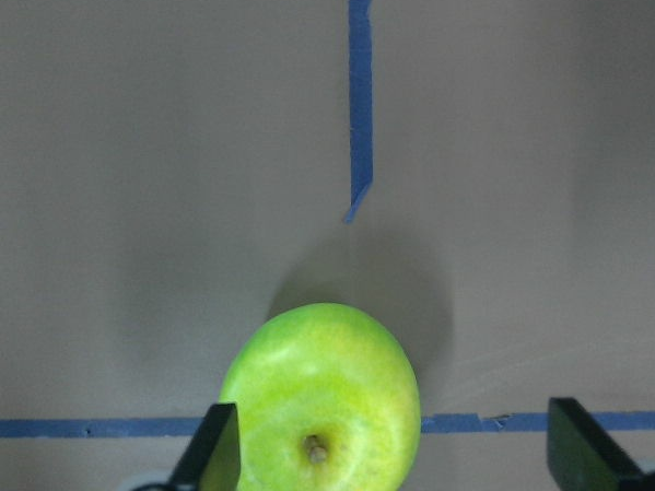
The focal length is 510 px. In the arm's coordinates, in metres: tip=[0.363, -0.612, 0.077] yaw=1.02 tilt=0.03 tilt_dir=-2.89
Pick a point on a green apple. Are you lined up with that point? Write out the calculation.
Green apple: pixel (322, 386)
Spot straight below the gripper: (387, 389)
Error right in the image ~ -0.023 m
Error up in the image ~ 0.001 m
Image right, in the arm's axes = (cos(yaw), sin(yaw)) = (cos(1.02), sin(1.02)) = (0.523, 0.852)
Image up, in the arm's axes = (-sin(yaw), cos(yaw)) = (-0.852, 0.523)
Move = error right * image right + error up * image up = -0.023 * (0.523, 0.852) + 0.001 * (-0.852, 0.523) = (-0.013, -0.019) m
Goal = tip + move = (0.363, -0.612) + (-0.013, -0.019) = (0.350, -0.631) m
Distance to move = sqrt((-0.013)**2 + (-0.019)**2) = 0.023 m
Lined up (within 0.02 m)? 0.023 >= 0.02, so no
